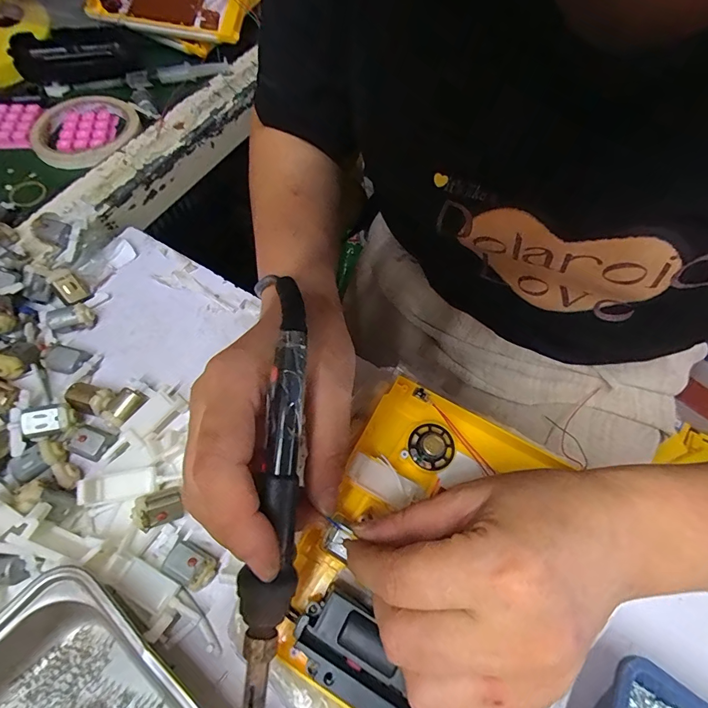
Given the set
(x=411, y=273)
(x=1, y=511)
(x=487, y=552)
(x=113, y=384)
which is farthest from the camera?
(x=411, y=273)

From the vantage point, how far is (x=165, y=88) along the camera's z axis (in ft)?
1.415

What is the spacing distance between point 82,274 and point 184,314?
0.087 m

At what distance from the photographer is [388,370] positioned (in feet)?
0.889

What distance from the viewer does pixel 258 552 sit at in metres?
0.143

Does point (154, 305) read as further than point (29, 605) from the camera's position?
Yes

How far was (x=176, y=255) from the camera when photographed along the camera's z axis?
0.345 meters

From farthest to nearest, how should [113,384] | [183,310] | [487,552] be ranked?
[183,310]
[113,384]
[487,552]

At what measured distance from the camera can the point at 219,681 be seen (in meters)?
0.225

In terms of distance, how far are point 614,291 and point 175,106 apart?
1.409 feet

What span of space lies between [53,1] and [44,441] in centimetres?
54.0

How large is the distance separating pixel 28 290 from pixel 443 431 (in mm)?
316

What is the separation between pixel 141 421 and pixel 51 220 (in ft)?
0.611

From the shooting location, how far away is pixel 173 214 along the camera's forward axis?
42.0 centimetres

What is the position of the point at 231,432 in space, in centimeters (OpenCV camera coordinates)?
(-4.6, 2.9, 15.4)

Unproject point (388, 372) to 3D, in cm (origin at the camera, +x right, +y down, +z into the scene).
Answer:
(2.3, 1.2, 27.4)

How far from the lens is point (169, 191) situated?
40.2 centimetres

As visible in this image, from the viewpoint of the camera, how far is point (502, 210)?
203mm

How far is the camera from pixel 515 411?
1.256 ft

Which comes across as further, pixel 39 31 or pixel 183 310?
pixel 39 31

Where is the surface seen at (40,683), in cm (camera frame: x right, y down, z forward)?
(-16.6, 17.4, 21.6)

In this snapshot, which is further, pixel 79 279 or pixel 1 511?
pixel 79 279

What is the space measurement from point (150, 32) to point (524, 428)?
1.849ft
